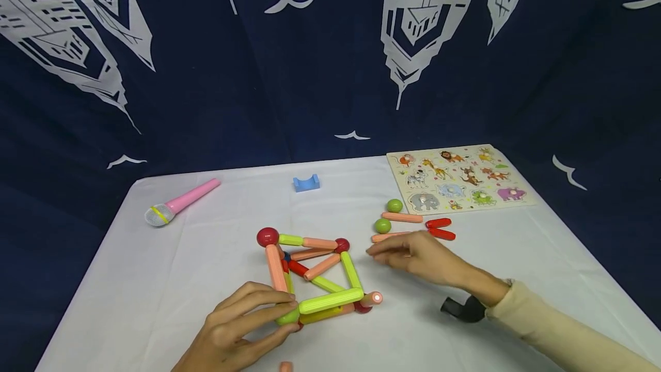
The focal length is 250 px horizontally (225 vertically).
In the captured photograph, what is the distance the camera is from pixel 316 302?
1.034 feet

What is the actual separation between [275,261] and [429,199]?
1.306ft

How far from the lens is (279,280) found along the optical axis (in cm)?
33.3

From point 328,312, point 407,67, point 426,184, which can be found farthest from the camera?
point 426,184

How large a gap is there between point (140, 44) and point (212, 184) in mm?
340

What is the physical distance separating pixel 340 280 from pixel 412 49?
48.2 cm

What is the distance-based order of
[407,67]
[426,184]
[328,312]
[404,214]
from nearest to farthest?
1. [328,312]
2. [407,67]
3. [404,214]
4. [426,184]

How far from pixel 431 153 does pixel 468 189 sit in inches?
5.79

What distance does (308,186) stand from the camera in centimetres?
60.1

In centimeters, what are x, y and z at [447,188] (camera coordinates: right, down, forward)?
(29.9, 0.6, 59.6)

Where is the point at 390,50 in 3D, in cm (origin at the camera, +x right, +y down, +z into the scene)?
(12.1, -27.1, 44.3)

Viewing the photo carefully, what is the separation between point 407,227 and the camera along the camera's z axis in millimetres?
529

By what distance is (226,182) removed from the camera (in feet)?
2.094

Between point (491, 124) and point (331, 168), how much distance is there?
1.357ft

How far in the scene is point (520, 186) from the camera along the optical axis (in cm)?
59.1

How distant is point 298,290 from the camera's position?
1.469 feet

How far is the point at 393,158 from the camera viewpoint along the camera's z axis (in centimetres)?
67.1

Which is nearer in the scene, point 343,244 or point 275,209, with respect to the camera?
point 343,244

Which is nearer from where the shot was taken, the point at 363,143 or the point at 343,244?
the point at 343,244

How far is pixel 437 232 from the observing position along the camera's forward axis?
0.515 m

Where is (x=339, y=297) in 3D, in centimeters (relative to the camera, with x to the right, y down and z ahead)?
(2.0, 16.1, 32.0)

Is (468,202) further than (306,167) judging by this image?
No

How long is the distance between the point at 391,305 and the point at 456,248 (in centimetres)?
18.0
